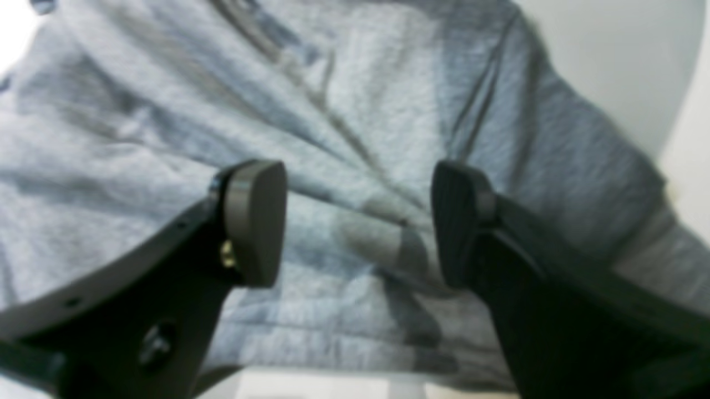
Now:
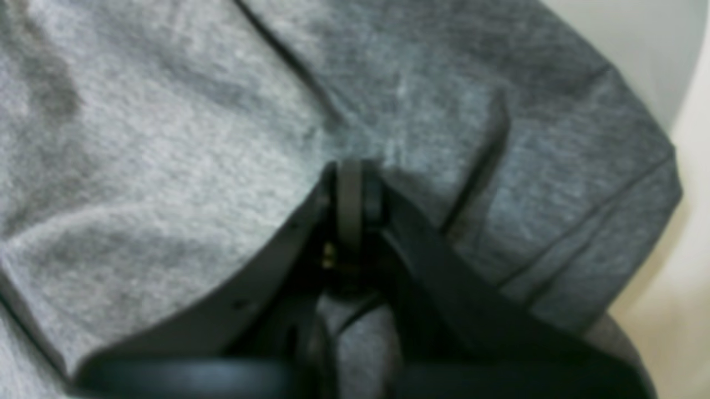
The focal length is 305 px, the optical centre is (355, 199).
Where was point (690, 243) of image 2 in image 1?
out of view
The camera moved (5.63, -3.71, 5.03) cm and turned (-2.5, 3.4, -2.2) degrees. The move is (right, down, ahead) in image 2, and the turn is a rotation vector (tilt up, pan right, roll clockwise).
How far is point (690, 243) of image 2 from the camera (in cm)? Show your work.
Same point in image 1: out of view, so can't triangulate
Depth by eye: about 11.3 cm
